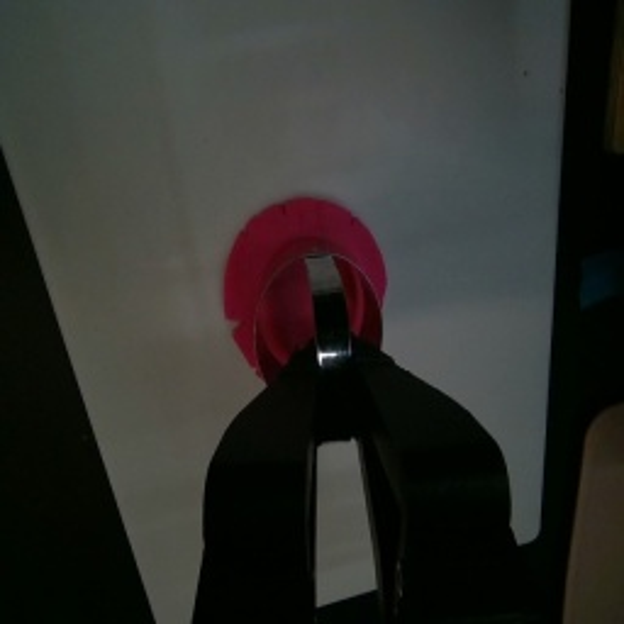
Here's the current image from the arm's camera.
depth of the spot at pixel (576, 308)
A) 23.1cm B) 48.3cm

A)

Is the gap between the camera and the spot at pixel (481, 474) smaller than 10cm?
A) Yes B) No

A)

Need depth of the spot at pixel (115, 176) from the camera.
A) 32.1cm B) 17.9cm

B)

